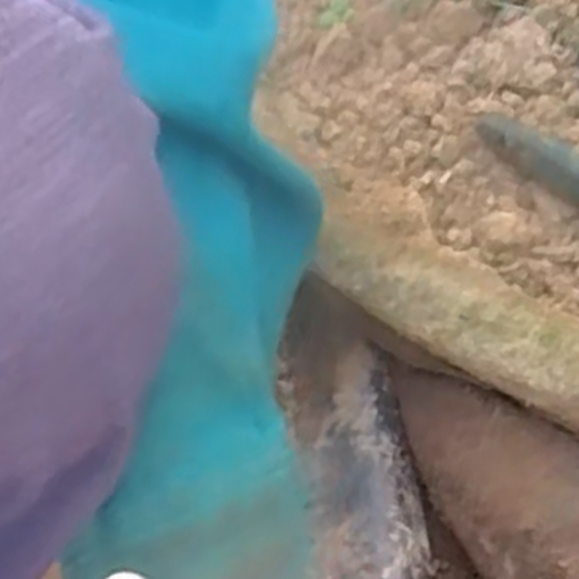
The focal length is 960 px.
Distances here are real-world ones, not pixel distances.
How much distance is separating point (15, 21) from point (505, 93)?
1.338 ft

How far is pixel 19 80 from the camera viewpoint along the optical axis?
16.7 centimetres

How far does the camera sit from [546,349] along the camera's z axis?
349 mm

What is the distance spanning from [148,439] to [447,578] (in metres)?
0.246

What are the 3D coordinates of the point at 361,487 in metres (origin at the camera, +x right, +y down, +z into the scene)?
(0.031, 0.085, 0.411)

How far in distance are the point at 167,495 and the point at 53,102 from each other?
0.431 feet

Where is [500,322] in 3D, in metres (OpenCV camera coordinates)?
(0.081, 0.013, 0.362)

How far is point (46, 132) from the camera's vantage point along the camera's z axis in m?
0.167

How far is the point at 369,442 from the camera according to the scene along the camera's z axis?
1.380 ft

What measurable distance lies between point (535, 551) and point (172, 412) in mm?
168

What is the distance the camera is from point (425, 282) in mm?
383

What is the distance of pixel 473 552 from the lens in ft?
1.284

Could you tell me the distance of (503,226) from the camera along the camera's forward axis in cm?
46.2

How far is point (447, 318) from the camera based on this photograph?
372 mm

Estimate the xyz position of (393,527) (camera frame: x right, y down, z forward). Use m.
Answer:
(0.043, 0.099, 0.395)

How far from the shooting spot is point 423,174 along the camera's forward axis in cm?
50.6

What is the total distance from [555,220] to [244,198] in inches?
9.00
